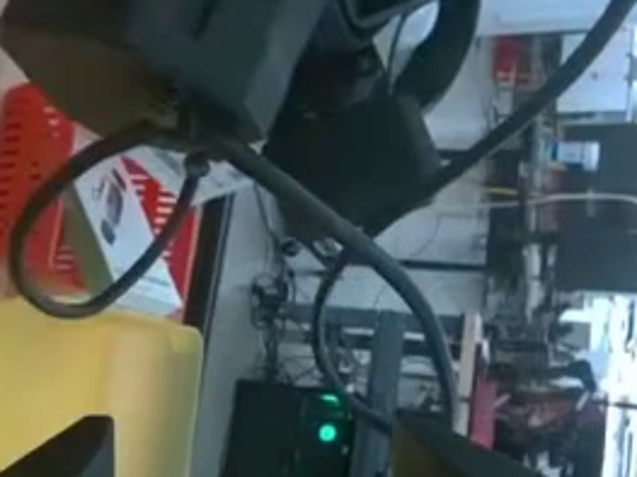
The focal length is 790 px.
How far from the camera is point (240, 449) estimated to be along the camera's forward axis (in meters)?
2.947

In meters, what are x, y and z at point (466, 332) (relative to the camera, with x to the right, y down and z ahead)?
(0.564, 0.378, 3.207)

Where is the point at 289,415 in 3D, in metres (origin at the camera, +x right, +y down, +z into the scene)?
(-0.115, 0.671, 2.958)

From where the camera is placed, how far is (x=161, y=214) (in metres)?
0.504

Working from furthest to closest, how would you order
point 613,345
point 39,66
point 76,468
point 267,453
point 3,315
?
1. point 613,345
2. point 267,453
3. point 3,315
4. point 39,66
5. point 76,468

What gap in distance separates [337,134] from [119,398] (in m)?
0.297

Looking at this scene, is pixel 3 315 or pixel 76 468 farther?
pixel 3 315

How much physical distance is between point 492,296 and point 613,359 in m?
0.605

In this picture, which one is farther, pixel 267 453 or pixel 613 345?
pixel 613 345

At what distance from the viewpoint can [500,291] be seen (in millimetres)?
3357

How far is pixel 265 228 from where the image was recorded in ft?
10.622

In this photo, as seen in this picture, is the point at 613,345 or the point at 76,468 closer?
the point at 76,468

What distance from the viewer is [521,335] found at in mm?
3435

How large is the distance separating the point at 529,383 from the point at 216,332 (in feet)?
4.534

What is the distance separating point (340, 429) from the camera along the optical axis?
2909 millimetres

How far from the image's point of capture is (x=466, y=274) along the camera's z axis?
11.147ft

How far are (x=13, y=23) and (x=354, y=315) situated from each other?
3.167 meters

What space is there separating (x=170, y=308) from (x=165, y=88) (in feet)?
0.872

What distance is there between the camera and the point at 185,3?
190 mm

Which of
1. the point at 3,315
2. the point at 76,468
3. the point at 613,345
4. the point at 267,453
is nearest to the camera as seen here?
the point at 76,468

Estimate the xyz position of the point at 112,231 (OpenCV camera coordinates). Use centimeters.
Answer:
(-10.8, -0.4, 40.4)

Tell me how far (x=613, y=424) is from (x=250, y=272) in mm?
1647

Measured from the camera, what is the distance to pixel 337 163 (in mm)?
291
